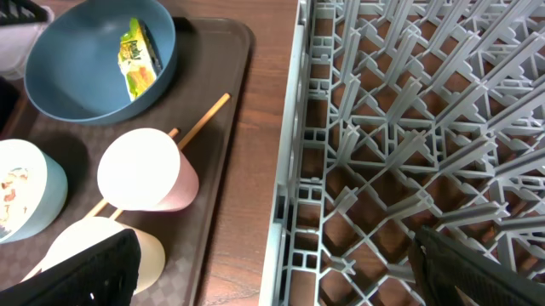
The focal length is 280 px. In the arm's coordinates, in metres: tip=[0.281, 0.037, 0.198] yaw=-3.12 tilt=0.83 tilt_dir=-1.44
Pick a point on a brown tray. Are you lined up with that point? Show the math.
Brown tray: pixel (215, 39)
Going straight down, the gripper lands at: (292, 261)
Gap right in the picture ≈ -0.105 m
Gap up in the picture ≈ 0.298 m
Picture right, in the arm's axes = (cos(yaw), sin(yaw)) = (cos(-3.12), sin(-3.12)) = (-1.000, -0.022)
Picture up, in the arm's axes = (-sin(yaw), cos(yaw)) = (0.022, -1.000)
Move = gap right · picture right + gap up · picture up = -0.105 · (-1.000, -0.022) + 0.298 · (0.022, -1.000) = (0.112, -0.296) m
New position = tip + move = (0.281, 0.037) + (0.112, -0.296) = (0.393, -0.259) m
Length of the move = √(0.112² + (-0.296)²) = 0.316 m
Lined up (within 0.02 m)? 0.316 ≥ 0.02, so no
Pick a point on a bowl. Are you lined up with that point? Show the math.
Bowl: pixel (74, 79)
Going straight down, the gripper lands at: (292, 261)
Gap right in the picture ≈ -0.302 m
Gap up in the picture ≈ 0.237 m
Picture right, in the arm's axes = (cos(yaw), sin(yaw)) = (cos(-3.12), sin(-3.12)) = (-1.000, -0.022)
Picture up, in the arm's axes = (-sin(yaw), cos(yaw)) = (0.022, -1.000)
Move = gap right · picture right + gap up · picture up = -0.302 · (-1.000, -0.022) + 0.237 · (0.022, -1.000) = (0.307, -0.230) m
New position = tip + move = (0.281, 0.037) + (0.307, -0.230) = (0.588, -0.193) m
Length of the move = √(0.307² + (-0.230)²) = 0.384 m
Lined up (within 0.02 m)? 0.384 ≥ 0.02, so no
